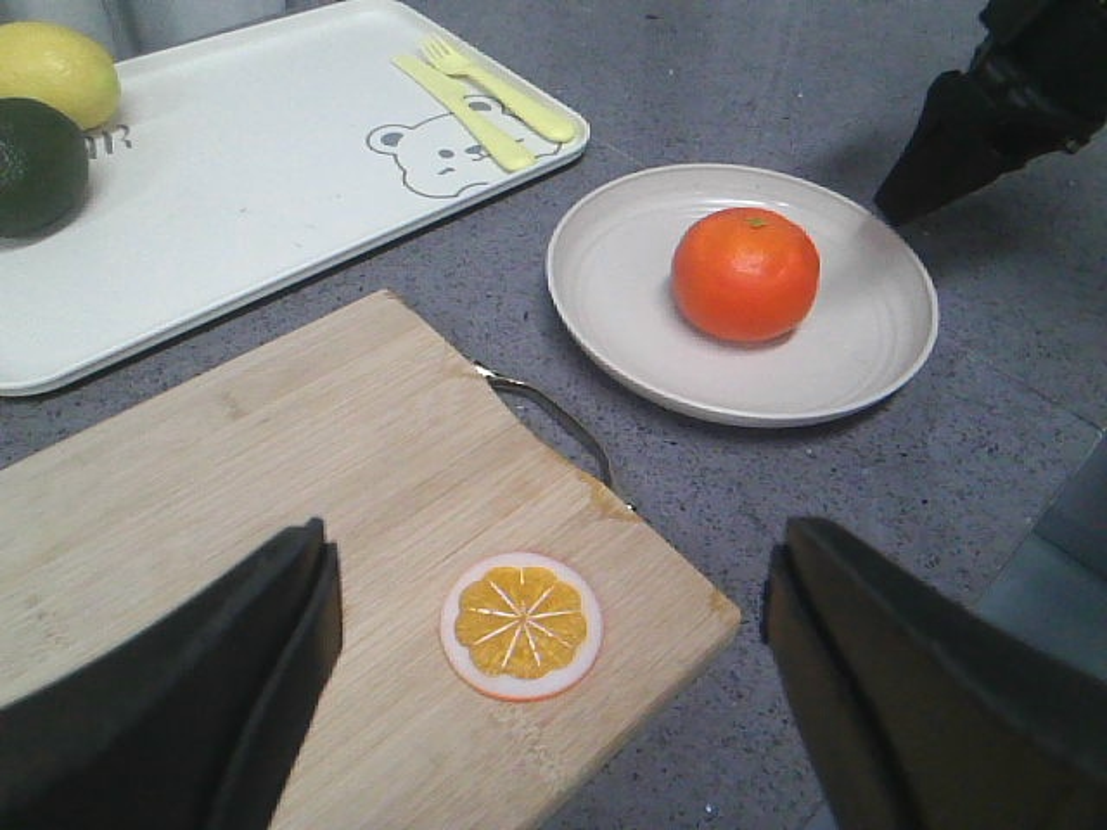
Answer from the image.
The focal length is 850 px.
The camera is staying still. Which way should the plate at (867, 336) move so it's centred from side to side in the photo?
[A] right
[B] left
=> [B]
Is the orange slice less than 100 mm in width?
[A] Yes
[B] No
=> [A]
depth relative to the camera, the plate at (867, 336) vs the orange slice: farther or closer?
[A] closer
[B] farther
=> [B]
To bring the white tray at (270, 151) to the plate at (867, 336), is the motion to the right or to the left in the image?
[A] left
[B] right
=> [B]
